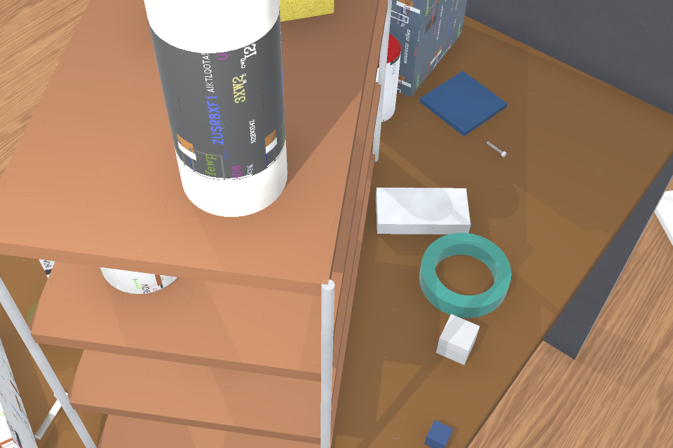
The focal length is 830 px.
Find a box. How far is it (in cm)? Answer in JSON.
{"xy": [422, 211], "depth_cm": 107.0}
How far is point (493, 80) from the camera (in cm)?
125.0
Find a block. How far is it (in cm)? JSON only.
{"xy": [438, 435], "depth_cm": 89.0}
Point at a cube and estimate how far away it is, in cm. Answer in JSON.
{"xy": [457, 339], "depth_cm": 94.5}
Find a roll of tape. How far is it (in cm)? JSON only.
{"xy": [457, 300], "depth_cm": 98.9}
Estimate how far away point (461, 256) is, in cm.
105.6
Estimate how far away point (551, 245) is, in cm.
106.9
